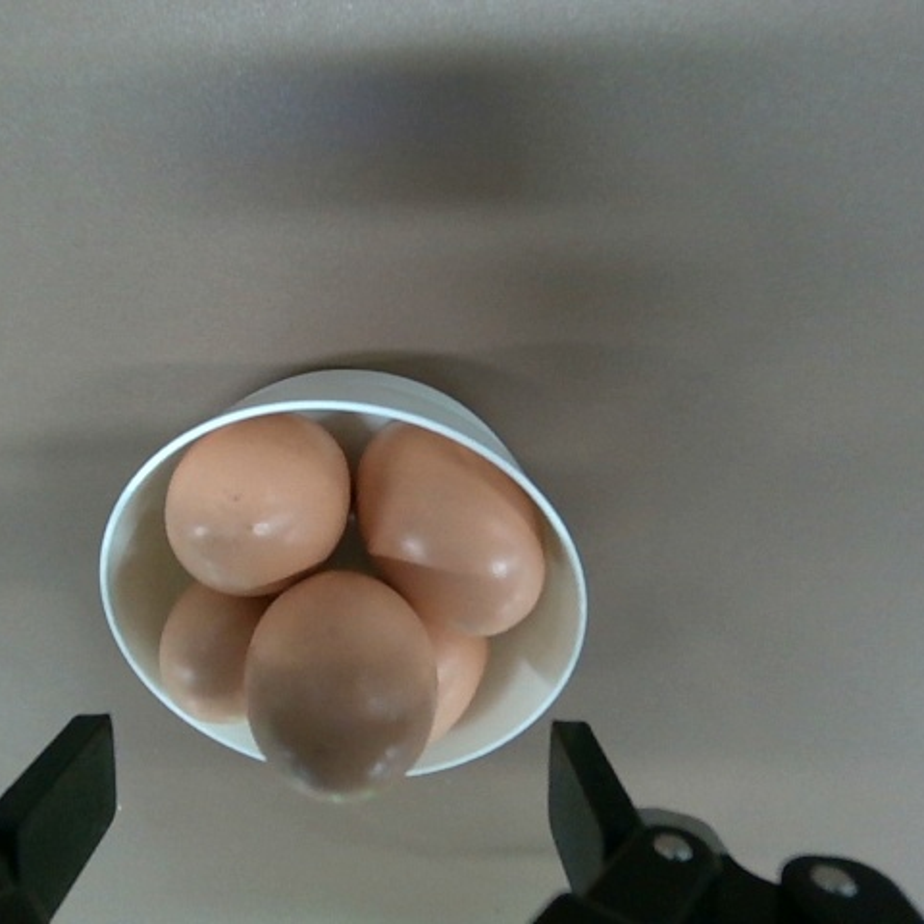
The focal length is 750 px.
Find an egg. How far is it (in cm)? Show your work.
Pixel: (256, 501)
Edges: (166, 504), (349, 504)
Size in the image = 349 - 166 = 183 px
Actual size ≈ 4.2 cm
Depth = focal length * actual size / size in the image = 750 * 4.2 / 183 = 17.2 cm
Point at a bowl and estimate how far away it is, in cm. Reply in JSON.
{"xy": [355, 403], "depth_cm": 15.2}
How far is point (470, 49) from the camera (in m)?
0.159
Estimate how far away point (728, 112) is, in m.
0.162
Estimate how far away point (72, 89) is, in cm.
16.8
